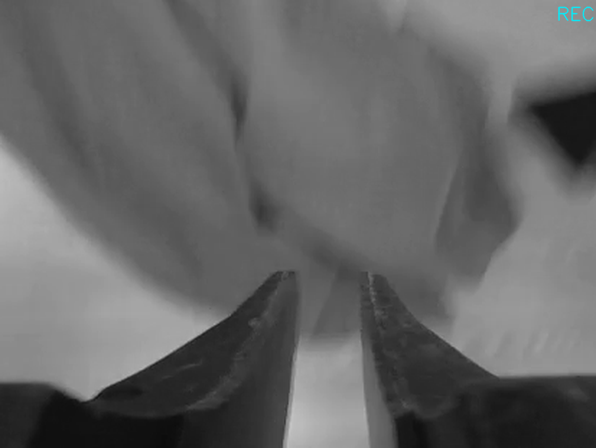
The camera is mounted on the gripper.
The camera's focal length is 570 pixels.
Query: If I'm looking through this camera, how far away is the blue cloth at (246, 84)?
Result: 31.5 cm.
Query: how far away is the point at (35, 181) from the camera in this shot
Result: 26.7 cm.
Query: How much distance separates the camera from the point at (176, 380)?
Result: 8.4 cm.
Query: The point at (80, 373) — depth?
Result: 27.2 cm.
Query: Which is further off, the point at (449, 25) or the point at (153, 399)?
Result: The point at (449, 25).
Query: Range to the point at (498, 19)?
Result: 41.0 cm.
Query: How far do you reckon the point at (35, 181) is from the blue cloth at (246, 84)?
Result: 11.7 cm.
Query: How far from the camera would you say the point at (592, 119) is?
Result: 28.7 cm.
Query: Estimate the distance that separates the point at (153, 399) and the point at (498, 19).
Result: 41.7 cm.
